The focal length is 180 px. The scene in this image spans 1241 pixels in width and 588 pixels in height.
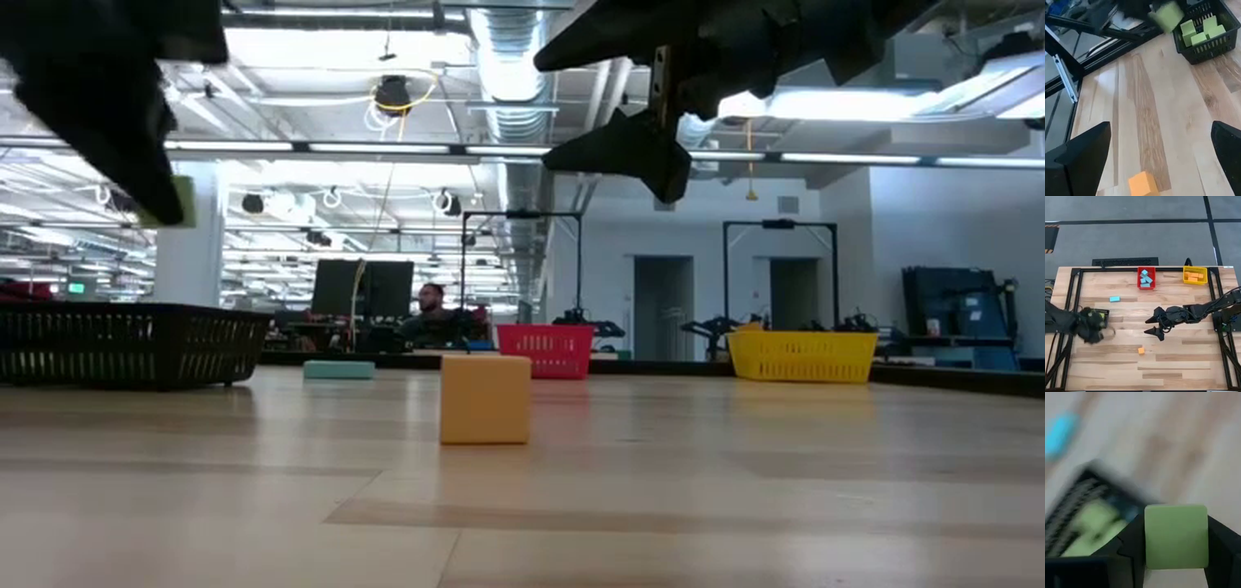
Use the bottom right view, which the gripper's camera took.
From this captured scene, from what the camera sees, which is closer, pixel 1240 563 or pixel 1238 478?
pixel 1240 563

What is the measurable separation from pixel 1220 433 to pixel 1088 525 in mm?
197

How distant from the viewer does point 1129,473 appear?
233 mm

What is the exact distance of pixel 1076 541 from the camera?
0.629 ft

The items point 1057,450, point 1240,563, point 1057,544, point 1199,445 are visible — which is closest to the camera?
point 1240,563

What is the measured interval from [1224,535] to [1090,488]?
15.8 cm

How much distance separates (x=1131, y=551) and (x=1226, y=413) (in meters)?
0.237

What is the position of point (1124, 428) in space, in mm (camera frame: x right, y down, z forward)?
(-25, -86, 249)

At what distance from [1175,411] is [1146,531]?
8.21 inches

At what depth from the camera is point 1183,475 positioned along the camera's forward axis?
22.0 centimetres

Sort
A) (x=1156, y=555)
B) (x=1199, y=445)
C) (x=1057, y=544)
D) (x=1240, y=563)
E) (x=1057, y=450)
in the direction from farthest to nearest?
1. (x=1057, y=450)
2. (x=1199, y=445)
3. (x=1057, y=544)
4. (x=1156, y=555)
5. (x=1240, y=563)

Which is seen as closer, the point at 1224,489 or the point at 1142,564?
the point at 1142,564

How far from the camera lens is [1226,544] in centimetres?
6.5

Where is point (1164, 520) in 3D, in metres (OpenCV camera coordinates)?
(0.010, 0.014, 0.083)

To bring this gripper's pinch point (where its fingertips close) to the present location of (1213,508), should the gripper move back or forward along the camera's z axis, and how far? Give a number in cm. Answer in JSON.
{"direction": "forward", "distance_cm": 9.6}

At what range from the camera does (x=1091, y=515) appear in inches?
7.57

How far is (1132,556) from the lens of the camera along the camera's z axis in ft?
0.216

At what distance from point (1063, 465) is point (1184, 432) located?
172 mm

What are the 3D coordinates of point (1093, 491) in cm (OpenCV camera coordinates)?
(-5.4, 0.2, 19.7)

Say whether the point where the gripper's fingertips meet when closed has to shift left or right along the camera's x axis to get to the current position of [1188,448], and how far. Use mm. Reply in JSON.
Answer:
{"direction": "right", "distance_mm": 43}

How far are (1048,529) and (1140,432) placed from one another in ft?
0.538

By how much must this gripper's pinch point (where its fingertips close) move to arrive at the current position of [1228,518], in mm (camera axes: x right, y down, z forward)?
(83, 13, 91)

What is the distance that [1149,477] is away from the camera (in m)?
0.227

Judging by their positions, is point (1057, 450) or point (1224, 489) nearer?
point (1224, 489)

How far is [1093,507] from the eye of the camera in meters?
0.194

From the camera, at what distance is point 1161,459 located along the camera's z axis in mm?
230

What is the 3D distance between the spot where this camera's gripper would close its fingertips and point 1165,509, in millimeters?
28
